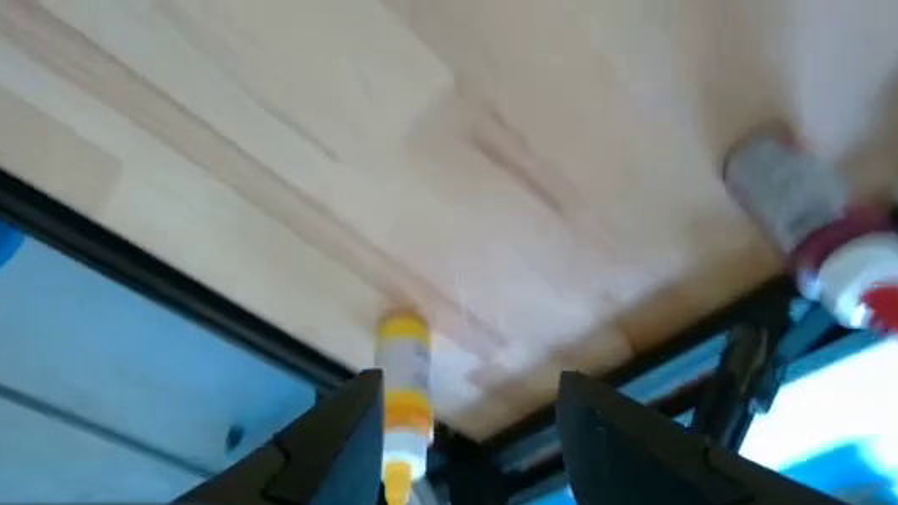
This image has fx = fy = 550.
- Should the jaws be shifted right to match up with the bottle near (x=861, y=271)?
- yes
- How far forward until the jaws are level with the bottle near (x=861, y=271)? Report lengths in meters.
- 0.084 m
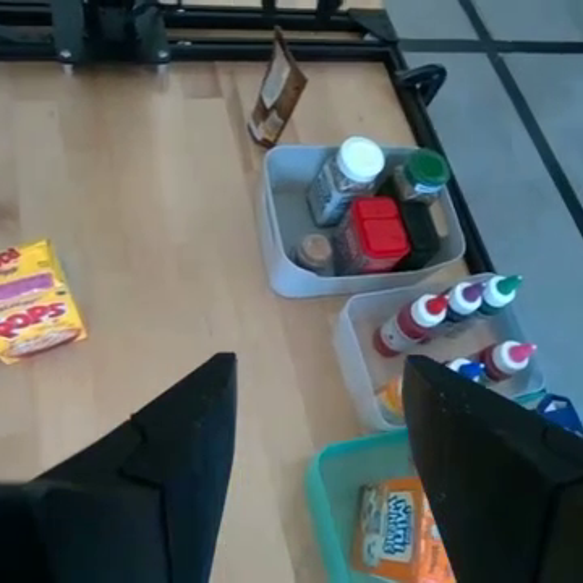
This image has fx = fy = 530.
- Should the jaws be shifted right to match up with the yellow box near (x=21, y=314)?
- no
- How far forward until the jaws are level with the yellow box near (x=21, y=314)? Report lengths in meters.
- 0.262 m
